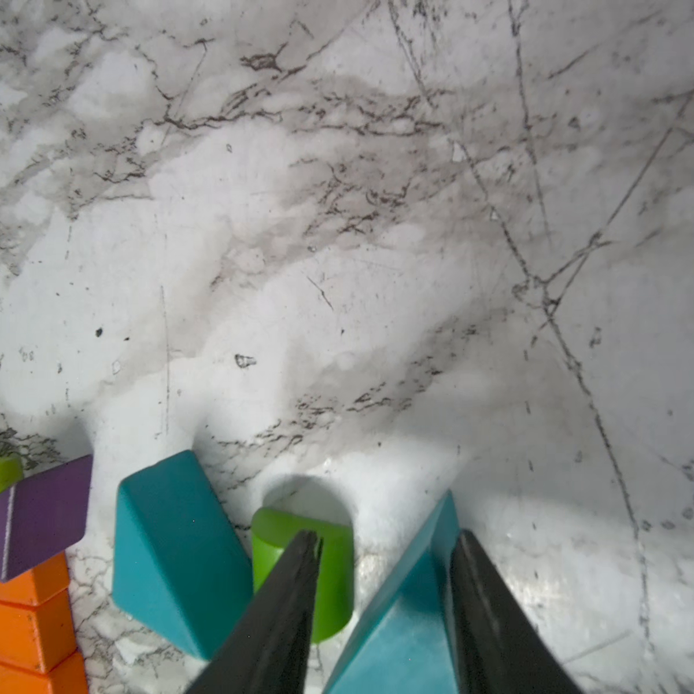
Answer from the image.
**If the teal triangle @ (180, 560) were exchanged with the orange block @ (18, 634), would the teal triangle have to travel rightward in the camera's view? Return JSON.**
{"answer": "no"}

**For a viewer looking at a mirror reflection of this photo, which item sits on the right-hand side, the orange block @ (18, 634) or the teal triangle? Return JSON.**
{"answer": "the orange block"}

